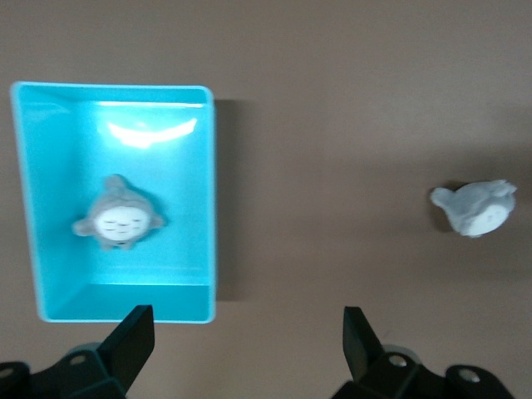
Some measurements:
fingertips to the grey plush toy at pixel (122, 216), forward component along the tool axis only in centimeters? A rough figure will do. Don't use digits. twenty-nine centimetres
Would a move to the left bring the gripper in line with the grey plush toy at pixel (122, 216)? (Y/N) Y
